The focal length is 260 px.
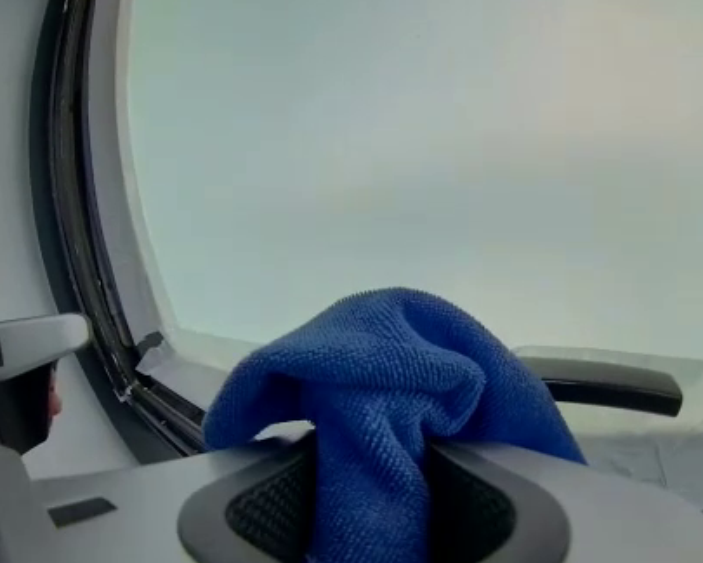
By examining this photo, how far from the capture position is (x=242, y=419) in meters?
0.080

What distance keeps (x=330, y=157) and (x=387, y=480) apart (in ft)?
0.610

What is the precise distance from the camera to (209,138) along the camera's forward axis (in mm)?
210

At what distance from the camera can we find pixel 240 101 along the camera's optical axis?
19.0 cm

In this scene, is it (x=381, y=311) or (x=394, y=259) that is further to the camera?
(x=394, y=259)

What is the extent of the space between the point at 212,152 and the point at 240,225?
0.236 feet

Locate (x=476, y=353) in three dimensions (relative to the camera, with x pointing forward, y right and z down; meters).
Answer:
(0.087, 0.046, 0.026)

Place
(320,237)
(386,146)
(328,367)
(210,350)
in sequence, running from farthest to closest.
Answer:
(210,350) → (320,237) → (386,146) → (328,367)

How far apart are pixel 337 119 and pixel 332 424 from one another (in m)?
0.181

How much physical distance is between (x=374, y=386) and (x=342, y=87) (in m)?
0.184

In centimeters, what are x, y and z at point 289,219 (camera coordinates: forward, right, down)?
(20.5, -5.0, -4.9)

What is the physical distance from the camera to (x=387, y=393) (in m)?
0.080

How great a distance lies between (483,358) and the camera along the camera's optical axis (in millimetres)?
86

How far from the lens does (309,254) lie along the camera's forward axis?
209 mm

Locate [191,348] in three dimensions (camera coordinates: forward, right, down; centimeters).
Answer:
(33.2, -22.3, 9.0)

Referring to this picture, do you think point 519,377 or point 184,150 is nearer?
point 519,377

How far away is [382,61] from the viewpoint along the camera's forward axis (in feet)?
0.468

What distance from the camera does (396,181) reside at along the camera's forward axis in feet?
0.539

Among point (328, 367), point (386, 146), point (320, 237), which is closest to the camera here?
point (328, 367)

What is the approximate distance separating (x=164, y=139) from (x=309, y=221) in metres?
0.203

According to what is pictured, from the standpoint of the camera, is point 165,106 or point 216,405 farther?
point 165,106

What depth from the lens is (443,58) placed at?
0.128 metres

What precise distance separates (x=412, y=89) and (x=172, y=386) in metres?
0.400
